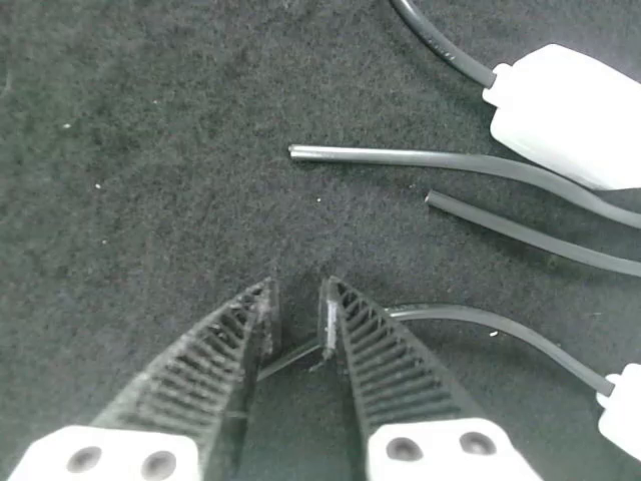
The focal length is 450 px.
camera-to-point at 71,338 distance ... 6 inches
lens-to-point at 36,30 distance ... 6 inches
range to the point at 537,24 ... 7 inches
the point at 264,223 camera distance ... 6 inches
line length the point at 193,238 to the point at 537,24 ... 6 inches
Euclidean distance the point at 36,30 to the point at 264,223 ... 4 inches
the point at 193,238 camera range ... 6 inches
